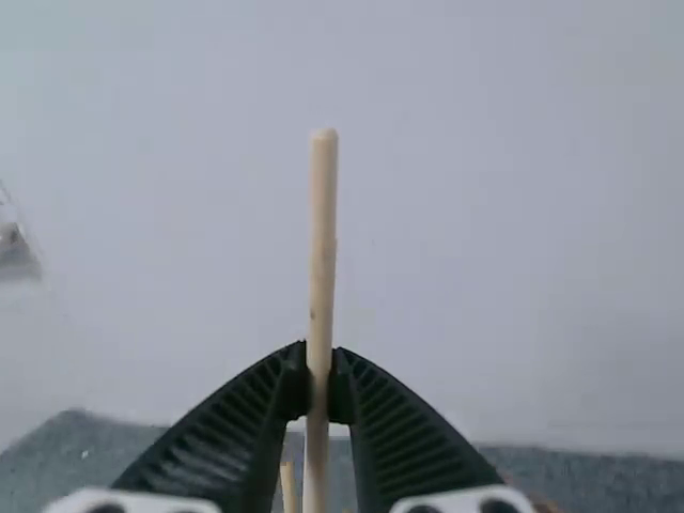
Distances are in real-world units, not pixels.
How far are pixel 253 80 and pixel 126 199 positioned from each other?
191 mm

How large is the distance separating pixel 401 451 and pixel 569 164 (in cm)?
28.8

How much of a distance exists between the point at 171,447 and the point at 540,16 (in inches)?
12.20

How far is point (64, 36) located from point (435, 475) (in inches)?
18.82

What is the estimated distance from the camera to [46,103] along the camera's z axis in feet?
1.483

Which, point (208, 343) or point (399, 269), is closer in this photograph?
point (399, 269)

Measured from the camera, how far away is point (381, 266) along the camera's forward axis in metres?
0.407

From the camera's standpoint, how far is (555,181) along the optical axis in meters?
0.330

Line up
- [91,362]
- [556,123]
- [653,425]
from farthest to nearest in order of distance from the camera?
[91,362]
[653,425]
[556,123]

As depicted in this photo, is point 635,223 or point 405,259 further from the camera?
point 405,259

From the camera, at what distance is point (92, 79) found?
0.423 meters

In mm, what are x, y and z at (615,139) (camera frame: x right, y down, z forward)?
(167, -75, 307)

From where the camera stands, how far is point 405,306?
1.368ft

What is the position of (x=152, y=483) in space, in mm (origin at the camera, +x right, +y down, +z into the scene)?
(-32, 37, 78)

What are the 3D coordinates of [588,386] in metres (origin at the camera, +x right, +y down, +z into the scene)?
(0.193, 0.105, 0.394)

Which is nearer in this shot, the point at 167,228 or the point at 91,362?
the point at 167,228

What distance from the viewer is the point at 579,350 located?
0.381 meters

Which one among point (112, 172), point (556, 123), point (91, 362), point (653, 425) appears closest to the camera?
point (556, 123)

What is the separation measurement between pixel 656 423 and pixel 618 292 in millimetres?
128

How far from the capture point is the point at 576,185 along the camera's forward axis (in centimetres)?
32.7

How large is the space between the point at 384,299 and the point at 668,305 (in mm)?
212

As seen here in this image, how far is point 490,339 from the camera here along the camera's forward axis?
404 mm

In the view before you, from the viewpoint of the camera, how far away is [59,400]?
27.11 inches
